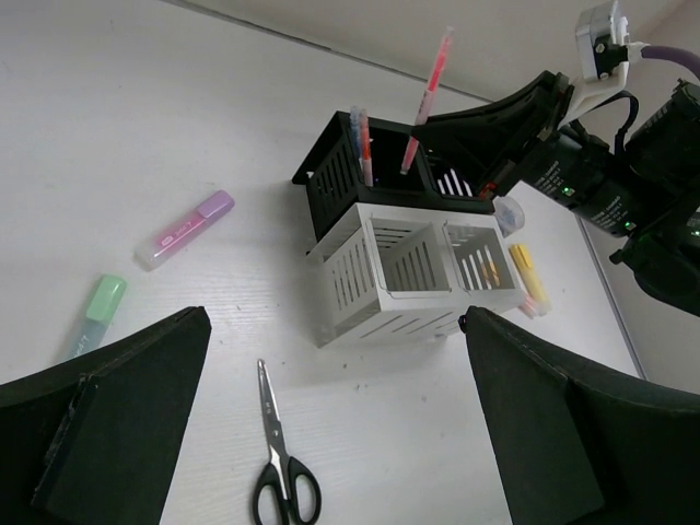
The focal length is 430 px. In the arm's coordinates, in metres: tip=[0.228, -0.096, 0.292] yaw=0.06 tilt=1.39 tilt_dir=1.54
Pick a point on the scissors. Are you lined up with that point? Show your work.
Scissors: pixel (279, 465)
Going straight down, the gripper lands at: (196, 420)
Error right in the picture ≈ 0.079 m
Error up in the picture ≈ -0.035 m
Picture right, in the arm's axes = (cos(yaw), sin(yaw)) = (cos(0.06), sin(0.06)) = (0.998, 0.060)
Picture up, in the arm's axes = (-sin(yaw), cos(yaw)) = (-0.060, 0.998)
Move = error right × picture right + error up × picture up = 0.079 × (0.998, 0.060) + (-0.035) × (-0.060, 0.998) = (0.081, -0.030) m
Target = tip + move = (0.228, -0.096) + (0.081, -0.030) = (0.309, -0.126) m
Distance to move = √(0.081² + (-0.030)²) = 0.086 m
Lined up (within 0.02 m)? 0.086 ≥ 0.02, so no
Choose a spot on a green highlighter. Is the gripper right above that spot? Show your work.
Green highlighter: pixel (102, 307)
Going straight down, the gripper lands at: (196, 420)
Error right in the picture ≈ -0.094 m
Error up in the picture ≈ 0.083 m
Picture right, in the arm's axes = (cos(yaw), sin(yaw)) = (cos(0.06), sin(0.06)) = (0.998, 0.060)
Picture up, in the arm's axes = (-sin(yaw), cos(yaw)) = (-0.060, 0.998)
Move = error right × picture right + error up × picture up = -0.094 × (0.998, 0.060) + 0.083 × (-0.060, 0.998) = (-0.099, 0.077) m
Target = tip + move = (0.228, -0.096) + (-0.099, 0.077) = (0.129, -0.019) m
Distance to move = √((-0.099)² + 0.077²) = 0.125 m
Lined up (within 0.02 m)? 0.125 ≥ 0.02, so no
